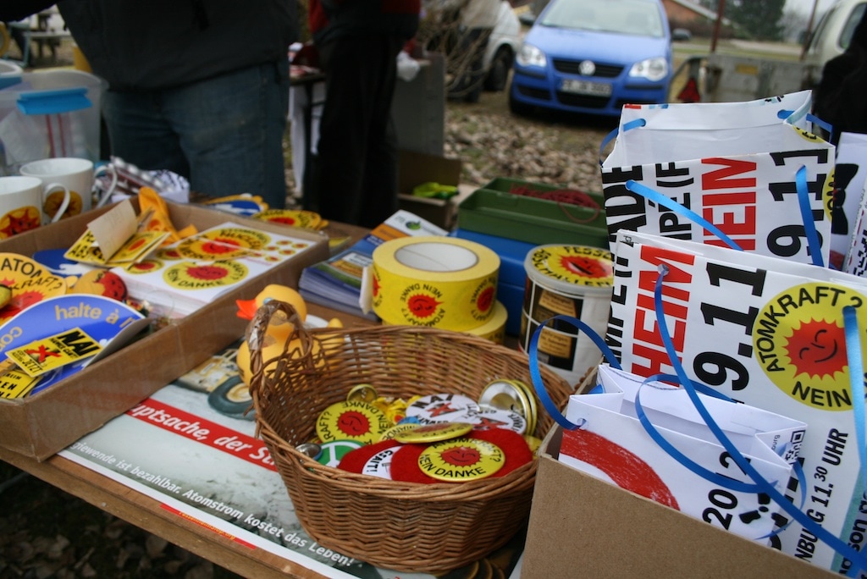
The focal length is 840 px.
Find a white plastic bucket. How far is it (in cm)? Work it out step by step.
Position in the image: (570, 298)
Edges: (563, 376), (570, 246)
Span in the image = sqrt((570 - 563)**2 + (376 - 246)**2) = 130 px
Actual span ~ 12.5 cm
Depth = focal length * actual span / span in the image = 840 * 12.5 / 130 = 80.8 cm
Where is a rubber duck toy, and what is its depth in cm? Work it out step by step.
Position in the image: (274, 326)
Edges: (240, 372), (297, 292)
Span in the image = sqrt((297 - 240)**2 + (372 - 292)**2) = 98 px
Actual span ~ 9.6 cm
Depth = focal length * actual span / span in the image = 840 * 9.6 / 98 = 82.3 cm
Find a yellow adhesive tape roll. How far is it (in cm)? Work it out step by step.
Position in the image: (434, 283)
Edges: (372, 278), (496, 286)
Span in the image = sqrt((496 - 372)**2 + (286 - 278)**2) = 124 px
Actual span ~ 12.5 cm
Depth = focal length * actual span / span in the image = 840 * 12.5 / 124 = 84.7 cm
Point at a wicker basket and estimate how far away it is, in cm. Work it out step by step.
Position in the image: (374, 499)
Edges: (255, 320), (502, 543)
Span in the image = sqrt((502 - 255)**2 + (543 - 320)**2) = 333 px
Actual span ~ 26.1 cm
Depth = focal length * actual span / span in the image = 840 * 26.1 / 333 = 65.8 cm
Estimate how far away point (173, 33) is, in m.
1.131
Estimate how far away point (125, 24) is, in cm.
110.5
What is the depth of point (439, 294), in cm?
82.5
